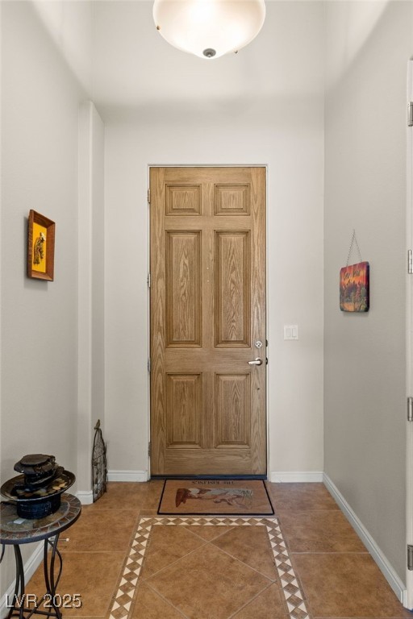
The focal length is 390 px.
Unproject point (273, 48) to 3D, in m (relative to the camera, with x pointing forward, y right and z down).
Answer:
(2.71, 0.47, -1.83)

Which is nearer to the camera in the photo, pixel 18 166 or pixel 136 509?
pixel 18 166

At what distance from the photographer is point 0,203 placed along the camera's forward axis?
154 cm

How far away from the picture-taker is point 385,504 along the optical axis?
1829mm

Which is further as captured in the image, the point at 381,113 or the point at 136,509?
the point at 136,509

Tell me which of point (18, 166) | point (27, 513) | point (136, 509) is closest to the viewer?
point (27, 513)

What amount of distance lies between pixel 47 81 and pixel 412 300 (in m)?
2.07

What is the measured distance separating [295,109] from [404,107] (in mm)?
1219

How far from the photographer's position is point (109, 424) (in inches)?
111

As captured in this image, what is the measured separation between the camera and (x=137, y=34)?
8.83 feet

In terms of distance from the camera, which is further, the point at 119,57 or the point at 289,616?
the point at 119,57

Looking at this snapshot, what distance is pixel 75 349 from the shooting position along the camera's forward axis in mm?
2473

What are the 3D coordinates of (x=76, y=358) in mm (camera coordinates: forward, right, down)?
(2484, -837, 313)

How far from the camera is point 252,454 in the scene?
284 centimetres

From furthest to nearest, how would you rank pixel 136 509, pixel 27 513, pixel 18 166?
pixel 136 509
pixel 18 166
pixel 27 513

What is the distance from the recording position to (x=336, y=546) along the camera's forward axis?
2039mm

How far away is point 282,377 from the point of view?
2818 millimetres

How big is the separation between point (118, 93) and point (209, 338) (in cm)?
184

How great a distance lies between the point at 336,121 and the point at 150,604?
9.33 ft

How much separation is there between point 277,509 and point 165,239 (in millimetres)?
1956

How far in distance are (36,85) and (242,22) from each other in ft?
3.32

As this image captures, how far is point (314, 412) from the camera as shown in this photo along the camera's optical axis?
2.83 m

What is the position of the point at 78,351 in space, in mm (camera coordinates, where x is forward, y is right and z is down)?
(2518, -832, 270)
